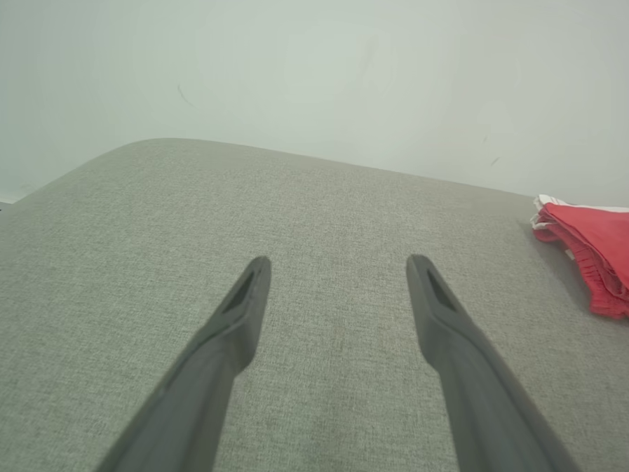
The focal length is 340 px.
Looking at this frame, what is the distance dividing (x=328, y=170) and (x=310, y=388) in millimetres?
312

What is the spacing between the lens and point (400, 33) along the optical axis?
55.6 centimetres

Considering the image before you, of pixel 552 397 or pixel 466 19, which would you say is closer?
pixel 552 397

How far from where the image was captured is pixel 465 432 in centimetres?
6.2

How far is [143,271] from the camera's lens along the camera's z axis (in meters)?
0.250

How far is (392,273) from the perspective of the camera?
26.6cm

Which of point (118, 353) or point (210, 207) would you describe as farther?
point (210, 207)

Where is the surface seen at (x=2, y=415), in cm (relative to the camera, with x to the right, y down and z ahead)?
(-16.0, 9.2, 16.8)

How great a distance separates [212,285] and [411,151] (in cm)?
51.6

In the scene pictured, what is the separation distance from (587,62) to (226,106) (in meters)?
0.624

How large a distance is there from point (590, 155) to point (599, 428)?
60.8cm

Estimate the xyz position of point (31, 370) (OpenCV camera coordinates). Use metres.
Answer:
(-0.158, 0.075, 0.187)

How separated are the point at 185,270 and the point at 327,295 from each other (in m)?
0.106

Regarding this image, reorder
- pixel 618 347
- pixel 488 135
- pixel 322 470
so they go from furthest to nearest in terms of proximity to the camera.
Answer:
pixel 488 135, pixel 618 347, pixel 322 470

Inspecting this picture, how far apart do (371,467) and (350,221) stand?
0.210 meters

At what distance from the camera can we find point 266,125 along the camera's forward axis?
653mm

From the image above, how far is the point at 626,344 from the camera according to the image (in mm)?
227

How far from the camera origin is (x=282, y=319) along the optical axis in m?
0.224

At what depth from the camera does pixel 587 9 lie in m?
0.500

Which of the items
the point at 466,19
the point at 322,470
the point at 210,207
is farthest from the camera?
the point at 466,19

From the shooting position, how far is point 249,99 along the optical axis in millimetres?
632

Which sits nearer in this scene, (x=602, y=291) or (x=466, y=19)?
(x=602, y=291)

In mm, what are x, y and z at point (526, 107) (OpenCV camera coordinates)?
(373, -227, 579)
